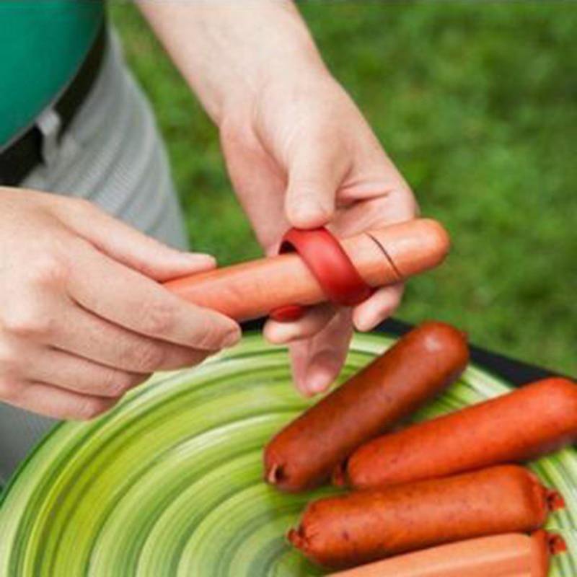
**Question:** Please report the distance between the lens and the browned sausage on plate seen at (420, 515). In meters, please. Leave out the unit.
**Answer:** 0.957

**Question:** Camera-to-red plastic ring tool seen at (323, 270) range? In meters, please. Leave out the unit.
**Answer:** 0.910

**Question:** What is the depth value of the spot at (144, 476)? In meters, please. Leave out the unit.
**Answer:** 0.999

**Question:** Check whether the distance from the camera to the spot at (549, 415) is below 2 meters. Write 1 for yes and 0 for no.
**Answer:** 1

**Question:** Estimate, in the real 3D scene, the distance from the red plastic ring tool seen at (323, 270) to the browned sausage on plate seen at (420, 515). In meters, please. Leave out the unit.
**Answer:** 0.137

